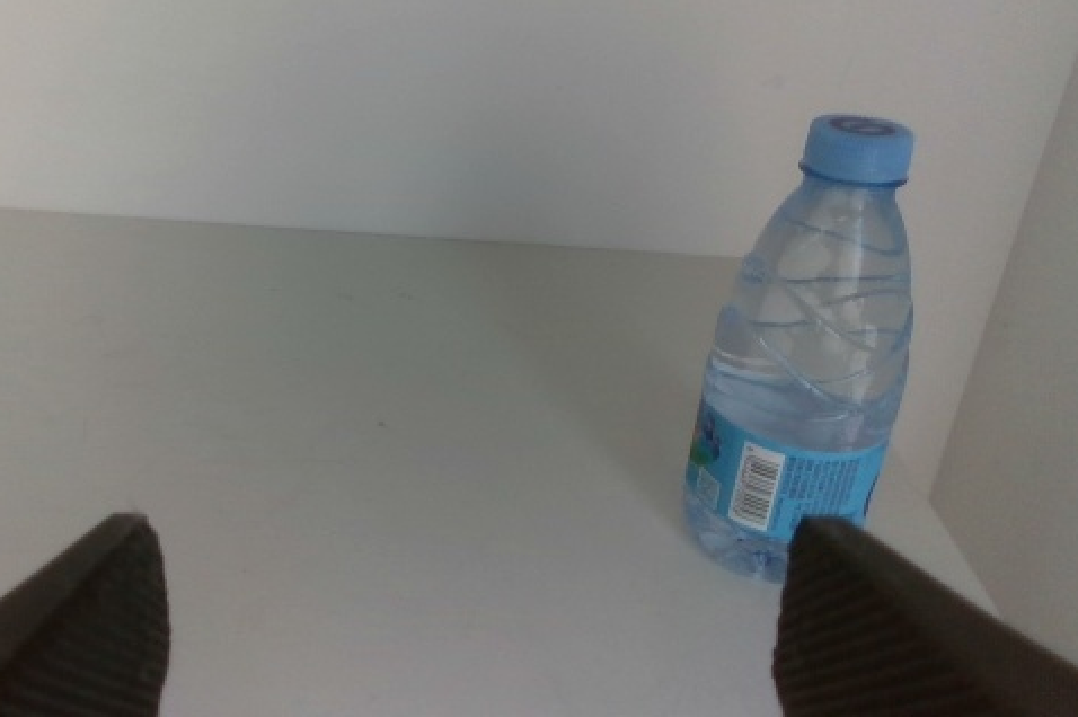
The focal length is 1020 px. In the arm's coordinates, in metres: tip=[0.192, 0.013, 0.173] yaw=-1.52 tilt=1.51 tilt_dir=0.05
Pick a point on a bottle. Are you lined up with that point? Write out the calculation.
Bottle: at (803, 379)
Spot straight below the gripper: below the picture
Offset right in the picture ≈ 0.123 m
Offset up in the picture ≈ 0.205 m
Picture right, in the arm's axes = (cos(yaw), sin(yaw)) = (cos(-1.52), sin(-1.52)) = (0.051, -0.999)
Picture up, in the arm's axes = (-sin(yaw), cos(yaw)) = (0.999, 0.051)
Move = offset right * picture right + offset up * picture up = 0.123 * (0.051, -0.999) + 0.205 * (0.999, 0.051) = (0.211, -0.112) m
Target = tip + move = (0.192, 0.013) + (0.211, -0.112) = (0.403, -0.099) m
Length of the move = sqrt(0.211^2 + (-0.112)^2) = 0.239 m
Lined up (within 0.02 m)? 0.239 >= 0.02, so no
